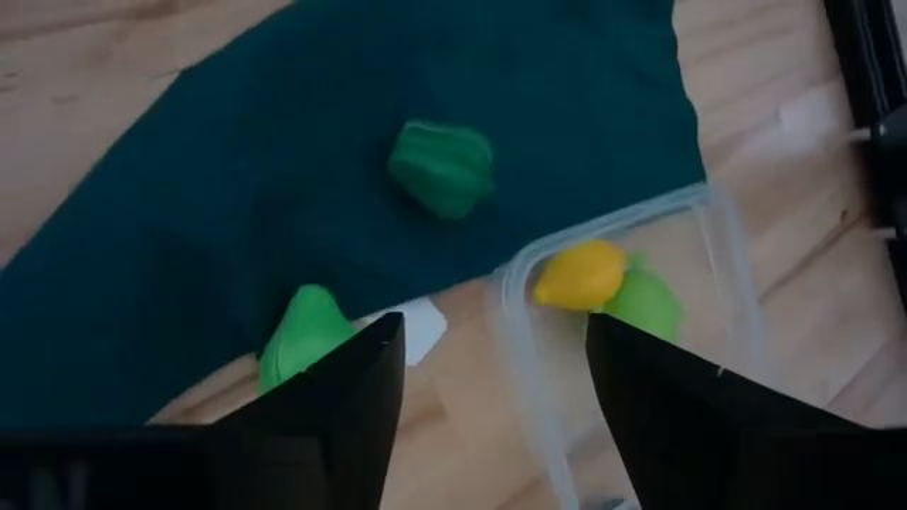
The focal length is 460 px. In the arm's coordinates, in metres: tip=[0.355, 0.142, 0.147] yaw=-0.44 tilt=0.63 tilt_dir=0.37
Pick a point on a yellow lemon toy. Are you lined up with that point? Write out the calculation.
Yellow lemon toy: at (581, 281)
Going straight down, the gripper lands at: (351, 319)
Offset right in the picture ≈ 0.125 m
Offset up in the picture ≈ 0.021 m
Picture right, in the arm's axes = (cos(yaw), sin(yaw)) = (cos(-0.44), sin(-0.44)) = (0.905, -0.426)
Picture up, in the arm's axes = (-sin(yaw), cos(yaw)) = (0.426, 0.905)
Move = offset right × picture right + offset up × picture up = 0.125 × (0.905, -0.426) + 0.021 × (0.426, 0.905) = (0.122, -0.034) m
New position = tip + move = (0.355, 0.142) + (0.122, -0.034) = (0.477, 0.108) m
Length of the move = √(0.122² + (-0.034)²) = 0.127 m
Lined up (within 0.02 m)? 0.127 ≥ 0.02, so no
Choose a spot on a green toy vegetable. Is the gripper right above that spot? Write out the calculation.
Green toy vegetable: at (440, 165)
Going straight down, the gripper lands at: (351, 319)
Offset right in the picture ≈ 0.034 m
Offset up in the picture ≈ 0.078 m
Picture right, in the arm's axes = (cos(yaw), sin(yaw)) = (cos(-0.44), sin(-0.44)) = (0.905, -0.426)
Picture up, in the arm's axes = (-sin(yaw), cos(yaw)) = (0.426, 0.905)
Move = offset right × picture right + offset up × picture up = 0.034 × (0.905, -0.426) + 0.078 × (0.426, 0.905) = (0.064, 0.056) m
New position = tip + move = (0.355, 0.142) + (0.064, 0.056) = (0.419, 0.198) m
Length of the move = √(0.064² + 0.056²) = 0.085 m
Lined up (within 0.02 m)? 0.085 ≥ 0.02, so no
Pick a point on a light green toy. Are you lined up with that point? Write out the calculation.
Light green toy: at (313, 330)
Going straight down, the gripper lands at: (351, 319)
Offset right in the picture ≈ -0.024 m
Offset up in the picture ≈ -0.003 m
Picture right, in the arm's axes = (cos(yaw), sin(yaw)) = (cos(-0.44), sin(-0.44)) = (0.905, -0.426)
Picture up, in the arm's axes = (-sin(yaw), cos(yaw)) = (0.426, 0.905)
Move = offset right × picture right + offset up × picture up = -0.024 × (0.905, -0.426) + (-0.003) × (0.426, 0.905) = (-0.023, 0.008) m
New position = tip + move = (0.355, 0.142) + (-0.023, 0.008) = (0.332, 0.150) m
Length of the move = √((-0.023)² + 0.008²) = 0.024 m
Lined up (within 0.02 m)? 0.024 ≥ 0.02, so no
